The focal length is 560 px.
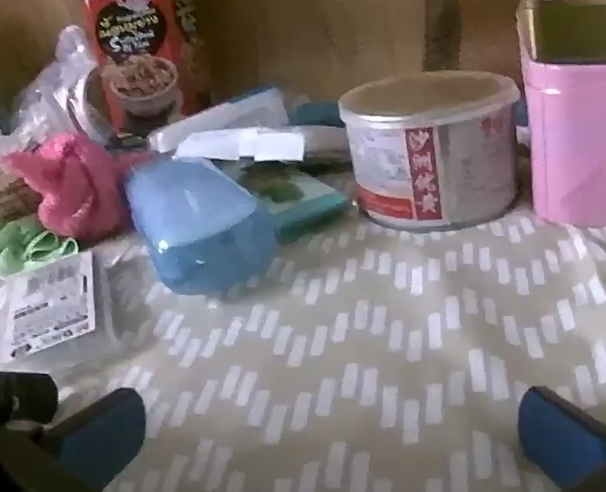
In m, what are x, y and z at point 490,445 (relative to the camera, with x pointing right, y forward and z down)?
(0.051, 0.144, 0.055)

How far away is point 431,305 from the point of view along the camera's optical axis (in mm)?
203

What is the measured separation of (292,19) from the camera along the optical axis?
54.9cm

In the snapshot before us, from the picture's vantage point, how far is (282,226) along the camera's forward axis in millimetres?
259

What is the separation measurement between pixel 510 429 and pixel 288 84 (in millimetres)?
493

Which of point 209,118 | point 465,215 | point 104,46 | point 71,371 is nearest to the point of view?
point 71,371

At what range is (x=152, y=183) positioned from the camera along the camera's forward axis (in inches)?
10.57

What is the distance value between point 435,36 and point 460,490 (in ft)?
1.617

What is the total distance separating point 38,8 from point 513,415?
0.646m

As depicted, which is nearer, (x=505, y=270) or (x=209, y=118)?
(x=505, y=270)

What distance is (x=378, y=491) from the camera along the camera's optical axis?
0.140 meters

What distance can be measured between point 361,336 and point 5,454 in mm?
140

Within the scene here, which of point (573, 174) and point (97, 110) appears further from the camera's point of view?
point (97, 110)

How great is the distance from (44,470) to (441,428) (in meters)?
0.115

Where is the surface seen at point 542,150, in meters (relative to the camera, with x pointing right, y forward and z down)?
(0.101, 0.222, -0.041)

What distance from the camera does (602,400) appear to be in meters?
0.145

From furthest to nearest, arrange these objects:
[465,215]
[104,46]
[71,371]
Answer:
[104,46]
[465,215]
[71,371]

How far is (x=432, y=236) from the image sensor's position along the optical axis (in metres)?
0.243

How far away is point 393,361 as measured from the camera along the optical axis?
0.182 meters

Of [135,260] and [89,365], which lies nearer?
[89,365]

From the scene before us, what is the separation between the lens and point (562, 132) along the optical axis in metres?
0.213

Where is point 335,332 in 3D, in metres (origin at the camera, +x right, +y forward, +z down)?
(0.011, 0.202, 0.031)

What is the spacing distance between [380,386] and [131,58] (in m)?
0.411
